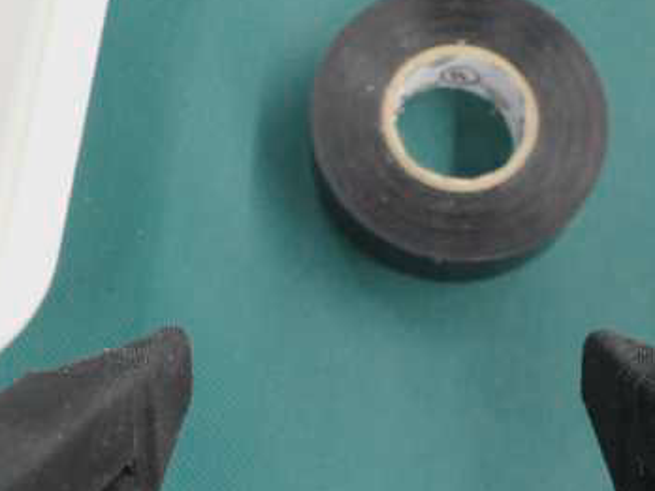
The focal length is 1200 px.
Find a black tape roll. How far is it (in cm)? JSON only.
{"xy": [469, 36], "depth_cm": 28.4}
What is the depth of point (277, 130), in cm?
29.4
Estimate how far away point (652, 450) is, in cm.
14.2
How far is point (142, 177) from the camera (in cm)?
28.8
